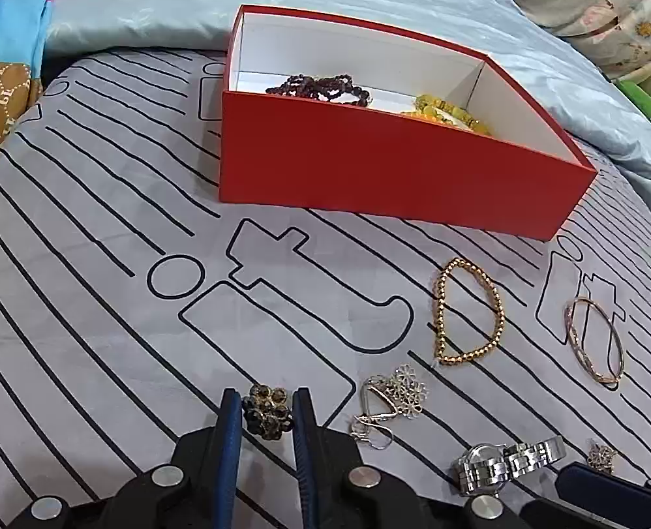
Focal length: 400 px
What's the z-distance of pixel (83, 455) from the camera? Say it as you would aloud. One hundred eleven millimetres
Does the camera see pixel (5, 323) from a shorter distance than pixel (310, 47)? Yes
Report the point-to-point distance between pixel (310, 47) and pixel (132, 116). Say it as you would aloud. One hundred sixty millimetres
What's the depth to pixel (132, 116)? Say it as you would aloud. Two hundred forty-three millimetres
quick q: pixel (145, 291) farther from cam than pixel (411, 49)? No
